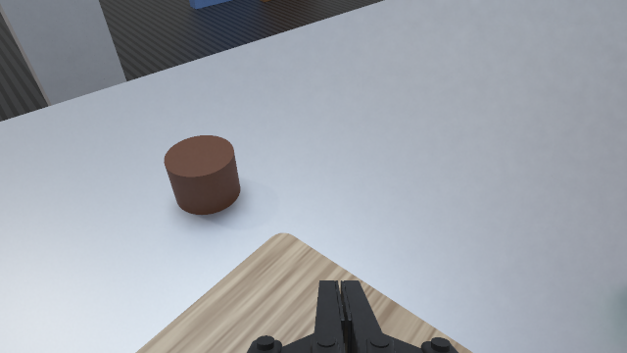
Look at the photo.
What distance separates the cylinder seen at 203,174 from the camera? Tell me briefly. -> Measured from the camera, the cylinder seen at 203,174 is 199 mm away.
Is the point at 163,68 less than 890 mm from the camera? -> no
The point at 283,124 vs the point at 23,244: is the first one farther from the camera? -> yes
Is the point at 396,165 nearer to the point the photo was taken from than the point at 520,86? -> yes
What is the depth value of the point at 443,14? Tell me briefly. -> The camera sees the point at 443,14 at a depth of 467 mm.
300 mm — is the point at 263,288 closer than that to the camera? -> yes
